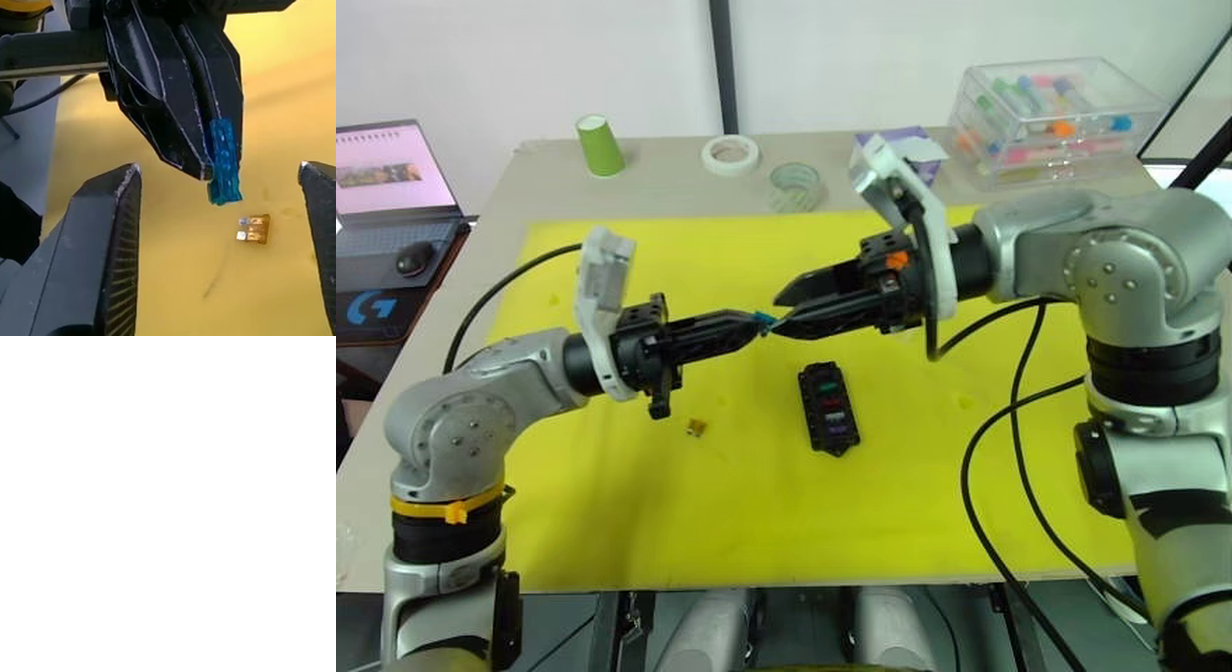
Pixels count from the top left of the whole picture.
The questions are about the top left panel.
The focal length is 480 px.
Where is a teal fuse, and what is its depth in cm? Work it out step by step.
Pixel: (223, 163)
Edges: (221, 117), (225, 203)
Size in pixels = √((225 - 221)² + (203 - 117)²) = 86 px
True size ≈ 2.0 cm
Depth = focal length × true size / size in pixels = 480 × 2.0 / 86 = 11.2 cm
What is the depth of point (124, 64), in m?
0.132
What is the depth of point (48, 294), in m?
0.062
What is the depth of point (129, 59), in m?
0.134
